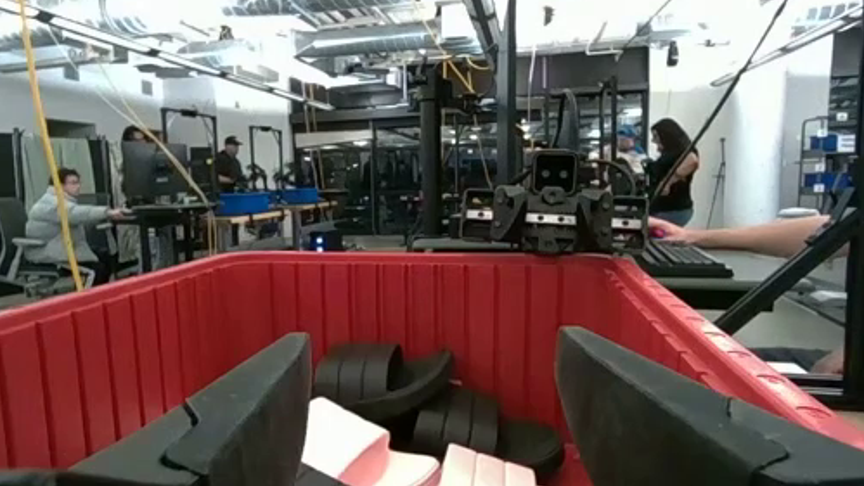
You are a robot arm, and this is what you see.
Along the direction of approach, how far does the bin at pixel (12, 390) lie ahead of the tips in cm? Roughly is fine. 21 centimetres
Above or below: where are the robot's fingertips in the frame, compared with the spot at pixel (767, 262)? below
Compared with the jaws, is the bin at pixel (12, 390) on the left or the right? left
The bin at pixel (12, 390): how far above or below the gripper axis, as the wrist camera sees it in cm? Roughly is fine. down by 15 centimetres
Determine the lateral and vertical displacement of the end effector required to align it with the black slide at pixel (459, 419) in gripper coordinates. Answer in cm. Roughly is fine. right by 7 centimetres and down by 27 centimetres
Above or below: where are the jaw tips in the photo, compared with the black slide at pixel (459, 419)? above
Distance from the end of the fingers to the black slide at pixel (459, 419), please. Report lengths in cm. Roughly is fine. 44 centimetres
